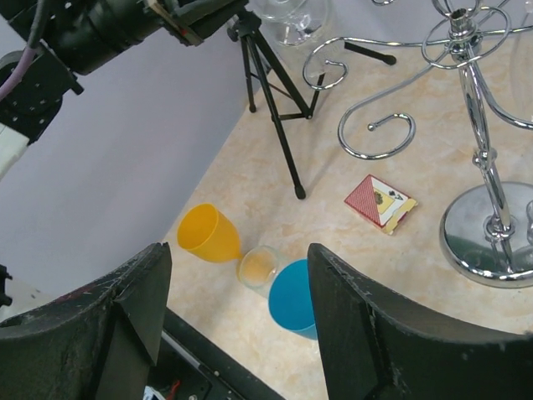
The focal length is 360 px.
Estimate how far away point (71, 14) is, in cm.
31.5
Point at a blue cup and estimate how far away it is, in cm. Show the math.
Position in the image: (288, 297)
Edge pixels: (285, 267), (294, 332)
Span in the image = sqrt((294 - 285)^2 + (332 - 267)^2) = 66 px
Real span ≈ 7.5 cm
Distance = focal length * real span / span in the image = 360 * 7.5 / 66 = 40.9 cm
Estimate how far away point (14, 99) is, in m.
0.32
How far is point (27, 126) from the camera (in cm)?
33.6
